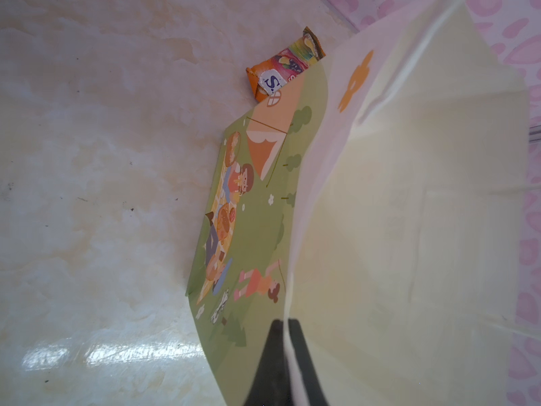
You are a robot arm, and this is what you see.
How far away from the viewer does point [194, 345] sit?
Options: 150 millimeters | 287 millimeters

287 millimeters

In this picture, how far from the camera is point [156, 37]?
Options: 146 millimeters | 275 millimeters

275 millimeters

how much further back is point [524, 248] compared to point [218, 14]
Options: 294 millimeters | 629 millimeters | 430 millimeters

294 millimeters

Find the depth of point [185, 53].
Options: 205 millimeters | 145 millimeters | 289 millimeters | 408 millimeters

289 millimeters

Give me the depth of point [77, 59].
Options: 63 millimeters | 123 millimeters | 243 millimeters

243 millimeters

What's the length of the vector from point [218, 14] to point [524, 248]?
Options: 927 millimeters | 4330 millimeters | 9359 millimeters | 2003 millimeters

927 millimeters

